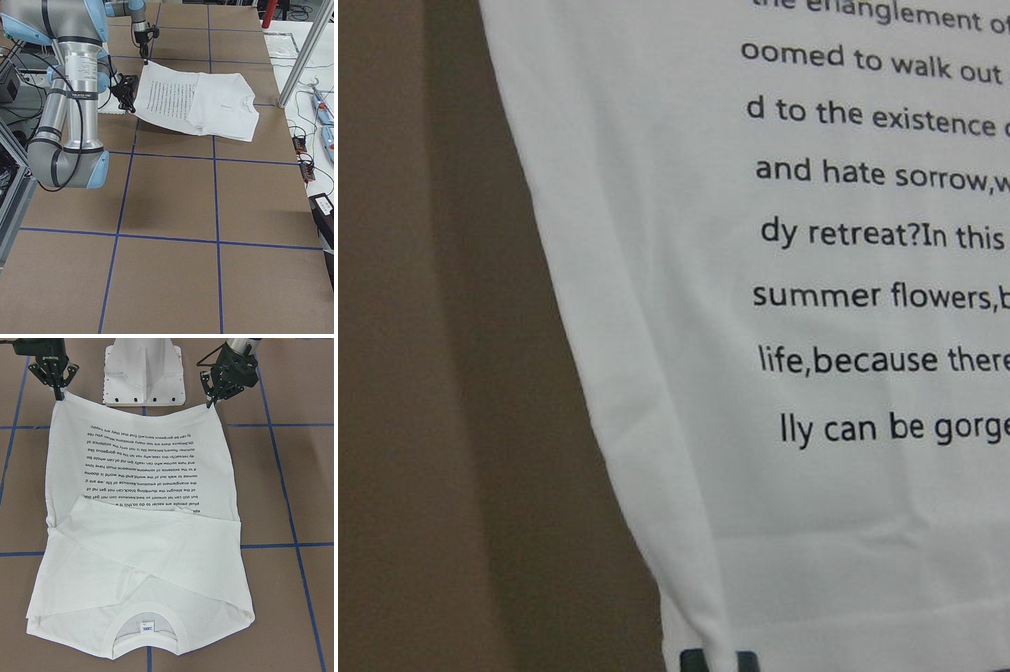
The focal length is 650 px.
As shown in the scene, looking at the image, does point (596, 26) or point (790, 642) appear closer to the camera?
point (790, 642)

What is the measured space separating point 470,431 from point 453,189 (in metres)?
0.07

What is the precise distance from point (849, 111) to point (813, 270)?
0.06 metres

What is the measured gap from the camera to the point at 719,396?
0.21m

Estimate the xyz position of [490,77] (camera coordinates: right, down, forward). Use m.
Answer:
(-0.060, -0.084, 0.213)

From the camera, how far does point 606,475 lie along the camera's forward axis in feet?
0.64

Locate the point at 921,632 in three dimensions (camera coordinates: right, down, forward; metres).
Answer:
(0.079, 0.094, 0.207)

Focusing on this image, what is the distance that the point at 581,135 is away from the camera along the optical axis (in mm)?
213

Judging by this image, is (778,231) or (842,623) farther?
(778,231)

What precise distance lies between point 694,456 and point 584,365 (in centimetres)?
4.6

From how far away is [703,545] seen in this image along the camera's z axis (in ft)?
0.55

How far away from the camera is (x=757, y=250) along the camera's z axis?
220 millimetres

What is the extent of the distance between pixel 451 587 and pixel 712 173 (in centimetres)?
15.2

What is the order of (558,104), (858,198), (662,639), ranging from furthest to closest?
(858,198) → (558,104) → (662,639)

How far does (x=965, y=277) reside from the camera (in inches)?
9.26

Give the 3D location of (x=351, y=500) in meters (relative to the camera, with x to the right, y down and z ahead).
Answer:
(-0.090, 0.046, 0.181)

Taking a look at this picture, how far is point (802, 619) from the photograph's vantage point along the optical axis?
199mm

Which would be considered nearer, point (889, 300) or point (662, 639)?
point (662, 639)

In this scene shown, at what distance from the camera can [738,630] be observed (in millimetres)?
195

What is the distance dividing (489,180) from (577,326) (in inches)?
2.35

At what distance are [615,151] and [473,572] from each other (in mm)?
137

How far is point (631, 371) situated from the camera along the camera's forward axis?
7.28 inches

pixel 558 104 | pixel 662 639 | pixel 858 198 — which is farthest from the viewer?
pixel 858 198
